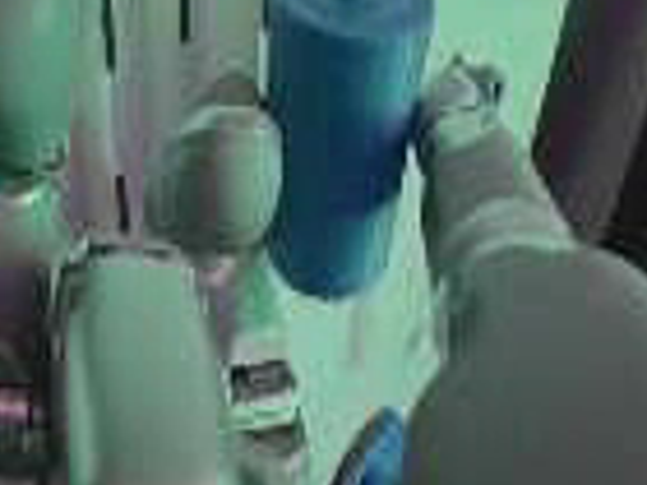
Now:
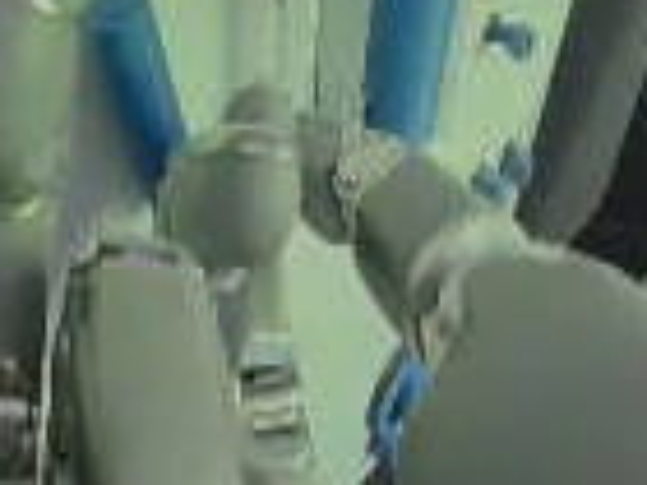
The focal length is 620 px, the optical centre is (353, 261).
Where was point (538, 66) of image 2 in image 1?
[521, 113]
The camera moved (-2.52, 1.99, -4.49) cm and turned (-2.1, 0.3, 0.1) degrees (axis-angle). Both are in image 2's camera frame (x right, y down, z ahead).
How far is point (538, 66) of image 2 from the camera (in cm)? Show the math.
Same point in image 1: (521, 113)
Lens distortion: too large to triangulate
Estimated depth: about 35.6 cm
